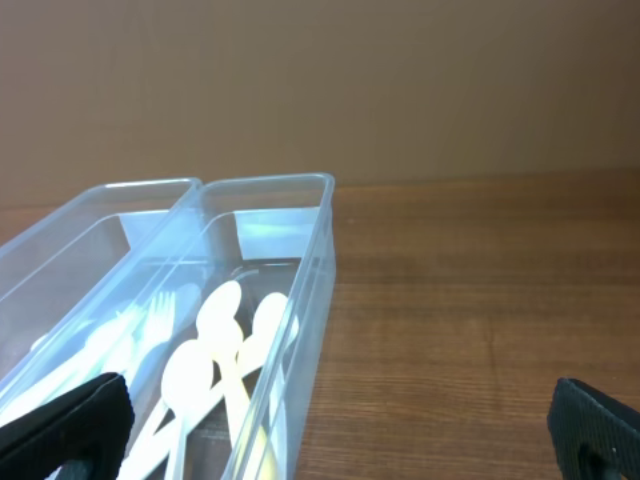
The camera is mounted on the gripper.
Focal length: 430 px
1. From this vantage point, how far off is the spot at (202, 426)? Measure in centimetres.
29.5cm
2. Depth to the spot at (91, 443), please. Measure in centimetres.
8.3cm
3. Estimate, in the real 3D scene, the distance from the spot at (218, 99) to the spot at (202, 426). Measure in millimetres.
429mm
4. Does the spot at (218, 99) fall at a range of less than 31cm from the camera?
No
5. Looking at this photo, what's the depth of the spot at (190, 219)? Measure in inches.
15.9in
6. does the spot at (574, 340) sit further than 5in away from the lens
Yes
